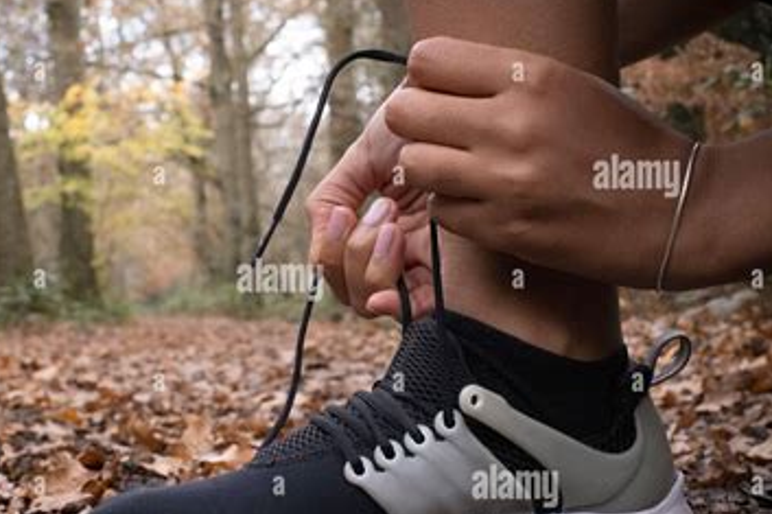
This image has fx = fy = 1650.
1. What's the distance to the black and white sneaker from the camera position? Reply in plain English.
I'd estimate 737 millimetres.
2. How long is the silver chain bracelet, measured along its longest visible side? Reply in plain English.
About 67 millimetres.
